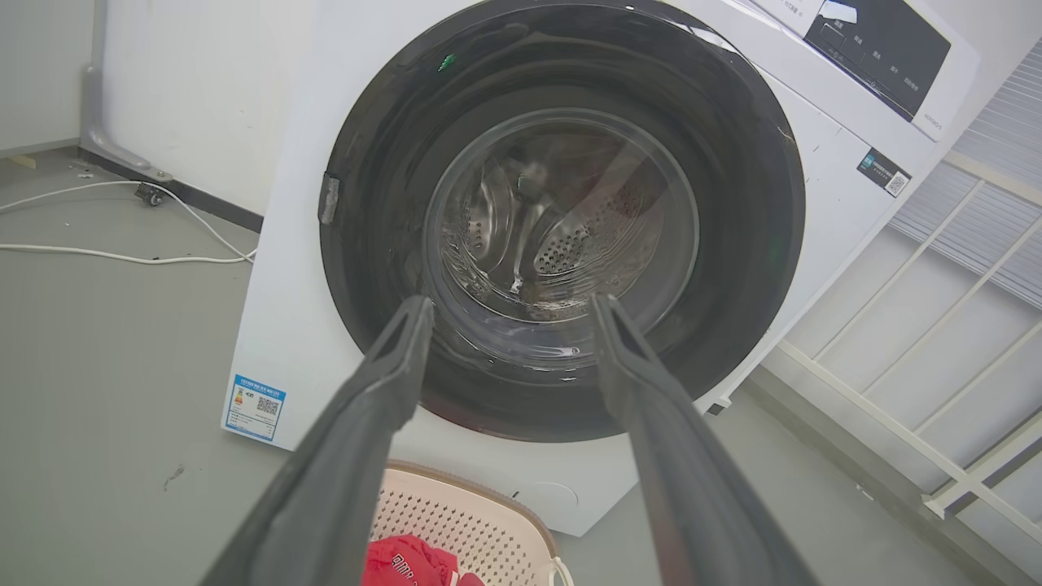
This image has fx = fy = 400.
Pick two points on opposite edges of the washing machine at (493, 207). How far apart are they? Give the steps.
Real size ≈ 62.5 cm
Edges: (280, 156), (824, 288)
Size in the image = √((824 − 280)² + (288 − 156)²) = 560 px
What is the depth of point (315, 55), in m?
0.360
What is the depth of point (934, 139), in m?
0.409
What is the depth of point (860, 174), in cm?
41.7
